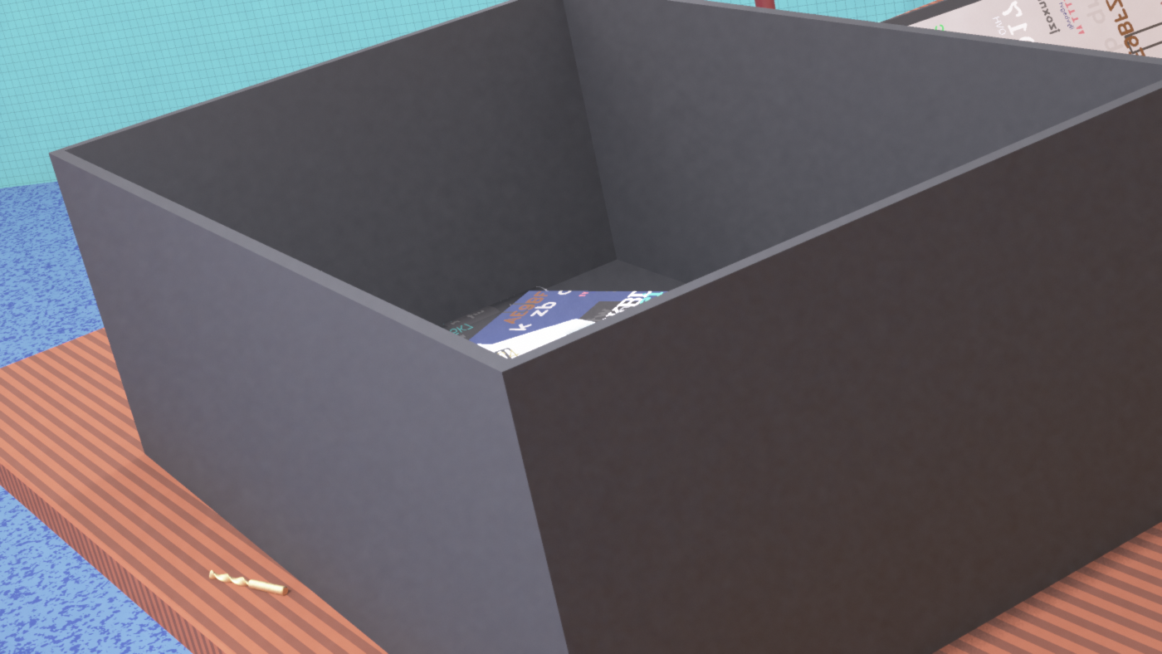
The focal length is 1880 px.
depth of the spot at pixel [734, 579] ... 805 mm
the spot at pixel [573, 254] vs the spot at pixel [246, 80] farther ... The spot at pixel [246, 80]
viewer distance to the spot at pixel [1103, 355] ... 896 mm
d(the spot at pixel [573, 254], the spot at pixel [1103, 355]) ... 599 mm
